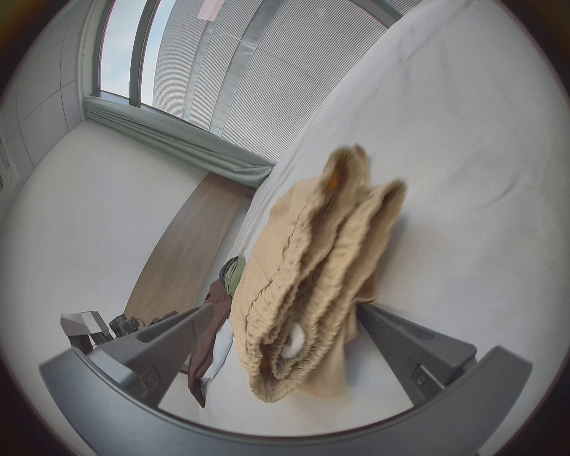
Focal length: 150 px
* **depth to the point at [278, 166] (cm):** 95.3
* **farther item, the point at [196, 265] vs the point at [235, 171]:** point at [235, 171]
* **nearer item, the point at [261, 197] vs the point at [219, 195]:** point at [261, 197]
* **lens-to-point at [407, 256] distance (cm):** 8.0
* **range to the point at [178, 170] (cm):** 114.5
